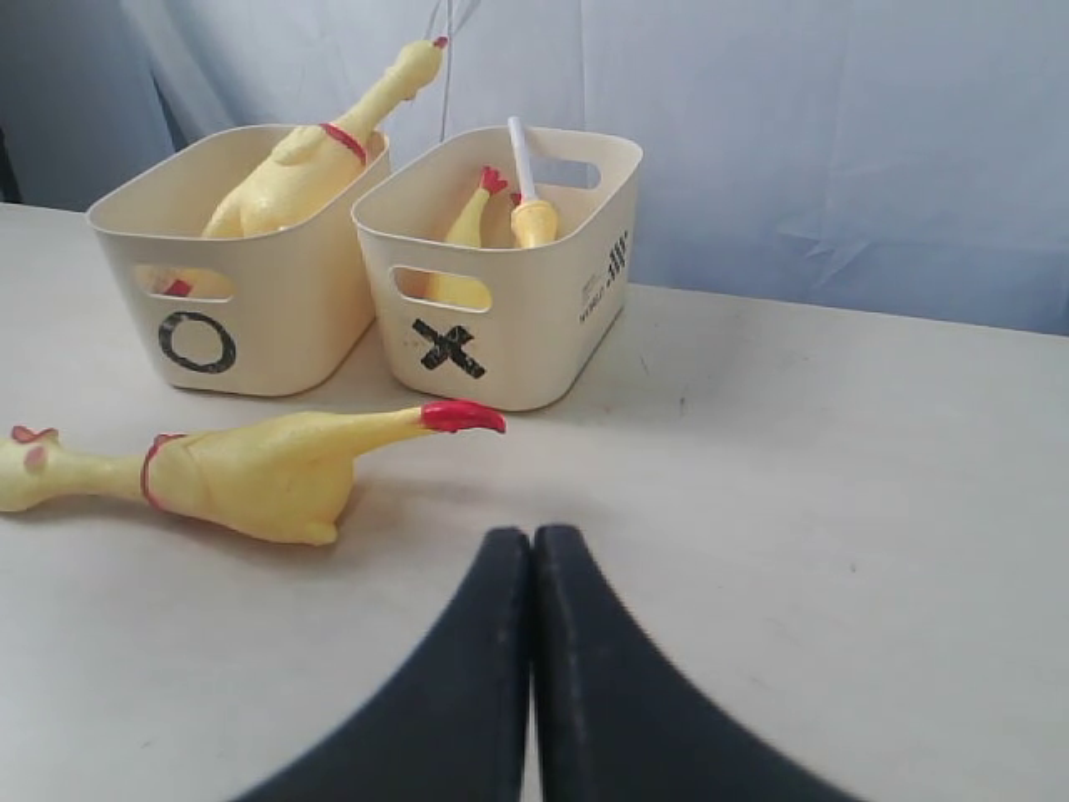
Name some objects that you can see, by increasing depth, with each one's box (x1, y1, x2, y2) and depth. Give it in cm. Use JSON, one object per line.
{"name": "yellow rubber chicken", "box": [0, 401, 506, 546], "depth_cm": 49.0}
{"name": "beige plastic bin", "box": [352, 125, 643, 411], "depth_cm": 57.9}
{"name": "yellow rubber chicken", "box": [426, 165, 508, 309], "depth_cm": 59.9}
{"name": "beige plastic bin", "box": [87, 125, 391, 396], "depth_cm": 63.0}
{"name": "yellow rubber chicken", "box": [164, 37, 448, 297], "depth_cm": 70.2}

